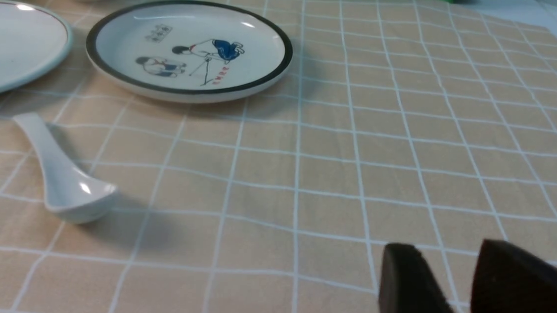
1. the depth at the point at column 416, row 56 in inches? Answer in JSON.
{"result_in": 20.3}
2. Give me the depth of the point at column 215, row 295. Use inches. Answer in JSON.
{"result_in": 10.1}
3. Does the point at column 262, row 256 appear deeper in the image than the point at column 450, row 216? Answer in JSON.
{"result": false}
